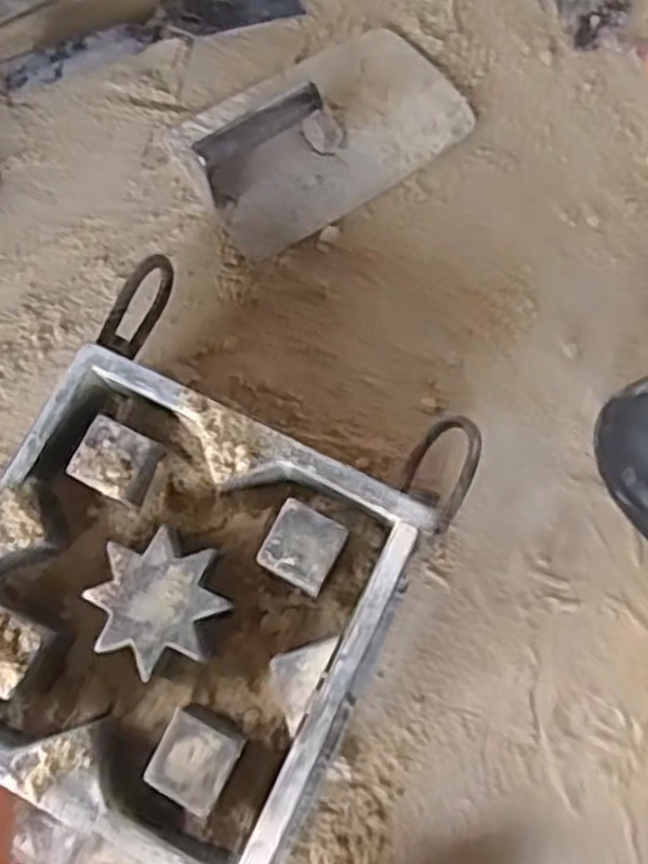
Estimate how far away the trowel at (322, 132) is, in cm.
63.1
